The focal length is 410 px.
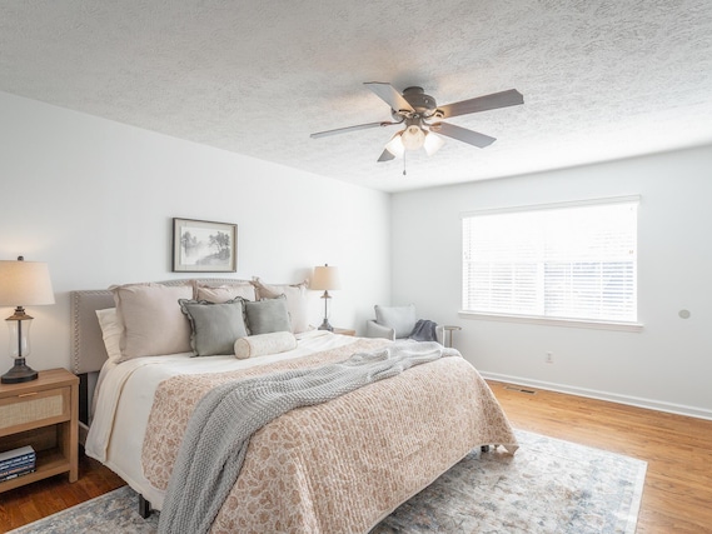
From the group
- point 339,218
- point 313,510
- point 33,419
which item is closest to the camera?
point 313,510

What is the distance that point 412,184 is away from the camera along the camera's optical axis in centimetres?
527

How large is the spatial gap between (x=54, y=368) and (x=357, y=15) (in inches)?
115

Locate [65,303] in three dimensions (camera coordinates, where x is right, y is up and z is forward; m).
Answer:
(-2.04, -0.26, 2.82)

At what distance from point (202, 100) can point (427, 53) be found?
1.51m

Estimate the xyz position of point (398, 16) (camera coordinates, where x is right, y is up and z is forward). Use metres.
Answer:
(0.19, 1.10, 1.80)

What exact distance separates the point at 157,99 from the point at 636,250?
444 centimetres

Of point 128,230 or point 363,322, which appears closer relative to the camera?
point 128,230

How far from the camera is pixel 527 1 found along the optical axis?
5.64 feet

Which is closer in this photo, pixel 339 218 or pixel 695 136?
pixel 695 136

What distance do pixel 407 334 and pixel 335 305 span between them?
0.98 meters

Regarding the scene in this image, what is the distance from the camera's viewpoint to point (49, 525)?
2083 millimetres

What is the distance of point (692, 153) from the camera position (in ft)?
12.5

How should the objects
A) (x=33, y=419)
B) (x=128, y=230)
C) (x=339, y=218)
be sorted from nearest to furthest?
(x=33, y=419), (x=128, y=230), (x=339, y=218)

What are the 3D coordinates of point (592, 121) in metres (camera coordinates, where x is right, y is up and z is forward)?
(1.78, 1.09, 3.11)

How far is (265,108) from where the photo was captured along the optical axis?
2810 mm

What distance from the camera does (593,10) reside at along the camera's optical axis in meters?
1.79

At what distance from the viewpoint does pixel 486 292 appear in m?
5.10

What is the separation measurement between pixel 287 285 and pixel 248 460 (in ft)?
8.29

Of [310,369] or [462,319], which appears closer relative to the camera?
[310,369]

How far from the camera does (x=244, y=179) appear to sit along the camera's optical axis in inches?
156

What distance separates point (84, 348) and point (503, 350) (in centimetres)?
424

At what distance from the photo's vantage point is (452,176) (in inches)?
190
